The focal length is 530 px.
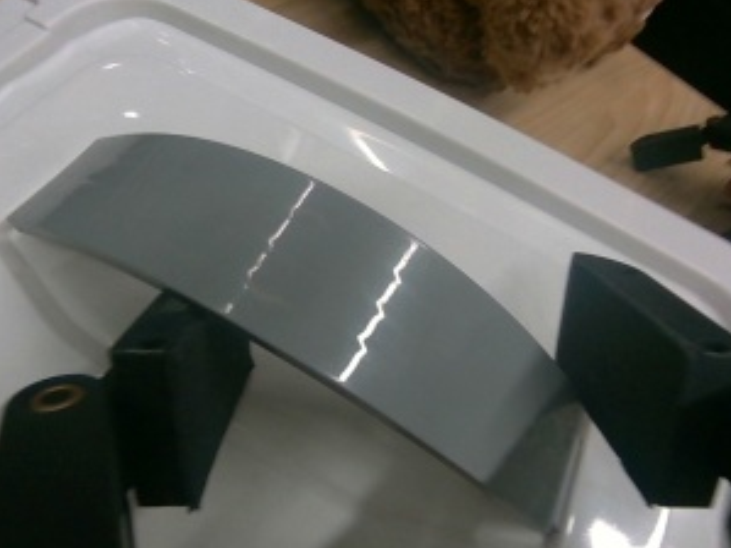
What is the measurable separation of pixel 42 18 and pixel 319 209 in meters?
0.144

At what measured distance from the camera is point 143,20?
0.183m

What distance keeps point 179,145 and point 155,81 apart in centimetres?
10.4

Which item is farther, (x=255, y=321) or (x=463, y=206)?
(x=463, y=206)

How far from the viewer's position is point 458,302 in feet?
0.272

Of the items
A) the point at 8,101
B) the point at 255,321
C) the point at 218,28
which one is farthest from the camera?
the point at 218,28

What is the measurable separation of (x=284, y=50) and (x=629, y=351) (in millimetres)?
146

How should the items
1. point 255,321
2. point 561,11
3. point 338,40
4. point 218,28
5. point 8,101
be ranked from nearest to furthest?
point 255,321 → point 8,101 → point 218,28 → point 561,11 → point 338,40

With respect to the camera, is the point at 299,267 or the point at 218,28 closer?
the point at 299,267

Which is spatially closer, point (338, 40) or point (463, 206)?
point (463, 206)

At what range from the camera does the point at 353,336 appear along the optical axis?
0.074 metres

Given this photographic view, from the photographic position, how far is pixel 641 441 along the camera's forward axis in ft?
0.264

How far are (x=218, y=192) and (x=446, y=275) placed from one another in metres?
0.038

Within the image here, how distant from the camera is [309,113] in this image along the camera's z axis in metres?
0.178

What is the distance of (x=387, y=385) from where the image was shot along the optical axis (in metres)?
0.073

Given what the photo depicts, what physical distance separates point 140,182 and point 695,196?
1.231ft

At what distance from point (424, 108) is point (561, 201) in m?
0.053

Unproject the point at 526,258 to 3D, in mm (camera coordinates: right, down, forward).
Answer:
(50, -5, 166)

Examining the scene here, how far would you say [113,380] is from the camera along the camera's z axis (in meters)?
0.068

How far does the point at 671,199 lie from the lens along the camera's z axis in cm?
35.0

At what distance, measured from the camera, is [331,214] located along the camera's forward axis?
0.081m

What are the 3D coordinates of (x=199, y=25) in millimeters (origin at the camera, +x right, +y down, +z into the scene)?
(-57, -85, 181)

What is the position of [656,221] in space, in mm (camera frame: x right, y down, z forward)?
(90, -16, 164)
